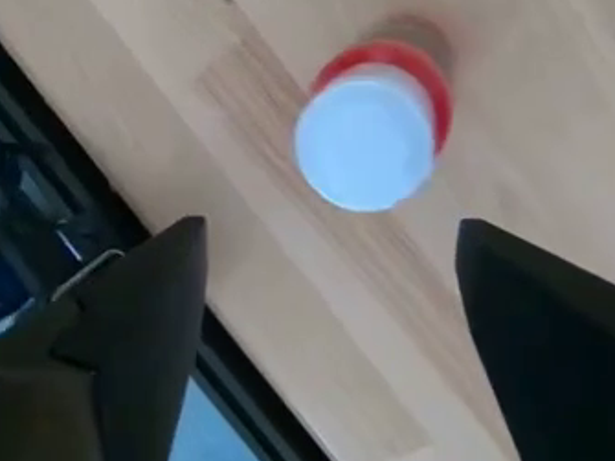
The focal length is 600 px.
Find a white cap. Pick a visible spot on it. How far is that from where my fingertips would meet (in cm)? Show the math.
Where the fingertips would meet: at (339, 244), depth ≈ 10.9 cm
White cap: at (364, 140), depth ≈ 11.6 cm
Forward = object depth - fingertip depth = 11.6 - 10.9 = 0.7 cm
Right of the fingertips ≈ 0.5 cm
Down from the fingertips ≈ -1.9 cm
Total distance = √(forward² + right² + down²) = √(0.7² + 0.5² + (-1.9)²) = 2.1 cm
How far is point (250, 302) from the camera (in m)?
0.256
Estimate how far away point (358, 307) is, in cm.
24.2
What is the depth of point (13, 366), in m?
0.057
